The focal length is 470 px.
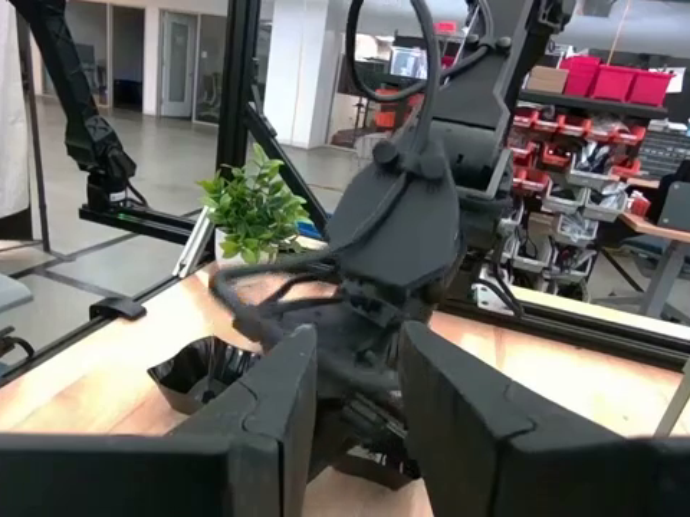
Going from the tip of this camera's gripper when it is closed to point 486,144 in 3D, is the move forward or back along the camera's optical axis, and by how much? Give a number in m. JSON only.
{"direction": "forward", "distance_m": 0.190}

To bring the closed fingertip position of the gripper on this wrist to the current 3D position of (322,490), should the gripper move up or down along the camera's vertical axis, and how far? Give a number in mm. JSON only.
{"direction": "down", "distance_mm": 154}

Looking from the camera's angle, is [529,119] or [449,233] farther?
[529,119]

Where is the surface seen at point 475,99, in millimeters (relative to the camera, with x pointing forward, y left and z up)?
(325, -88, 109)

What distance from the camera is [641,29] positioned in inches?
154.69

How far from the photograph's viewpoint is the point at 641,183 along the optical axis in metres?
2.257

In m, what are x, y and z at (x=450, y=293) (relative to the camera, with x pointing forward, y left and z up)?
(0.679, -0.150, -0.051)

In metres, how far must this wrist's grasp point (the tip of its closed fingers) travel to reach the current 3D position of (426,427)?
0.029

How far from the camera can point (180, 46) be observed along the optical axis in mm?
4902

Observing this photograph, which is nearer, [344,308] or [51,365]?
[344,308]

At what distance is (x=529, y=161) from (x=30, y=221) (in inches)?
115.91

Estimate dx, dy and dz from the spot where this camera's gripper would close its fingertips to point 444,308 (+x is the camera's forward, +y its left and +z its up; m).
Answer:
(0.573, -0.141, -0.053)

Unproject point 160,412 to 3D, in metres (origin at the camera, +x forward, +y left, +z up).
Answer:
(0.388, 0.161, -0.134)

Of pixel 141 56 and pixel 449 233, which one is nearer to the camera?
pixel 449 233

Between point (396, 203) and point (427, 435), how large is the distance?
15.8cm

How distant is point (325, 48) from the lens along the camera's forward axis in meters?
4.755

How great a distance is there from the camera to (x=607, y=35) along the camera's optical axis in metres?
4.012

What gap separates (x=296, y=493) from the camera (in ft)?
0.233

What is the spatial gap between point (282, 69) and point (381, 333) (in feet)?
16.760

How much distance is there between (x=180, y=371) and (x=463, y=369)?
386 millimetres

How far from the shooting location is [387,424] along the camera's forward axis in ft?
0.914

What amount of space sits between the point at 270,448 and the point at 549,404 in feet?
0.134

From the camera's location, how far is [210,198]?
2.105ft

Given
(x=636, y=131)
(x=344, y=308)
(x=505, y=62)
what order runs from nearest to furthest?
(x=344, y=308) → (x=505, y=62) → (x=636, y=131)

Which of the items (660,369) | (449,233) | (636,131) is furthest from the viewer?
(636,131)

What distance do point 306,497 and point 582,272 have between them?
2339mm

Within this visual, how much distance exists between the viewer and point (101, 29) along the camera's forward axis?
4.826 metres
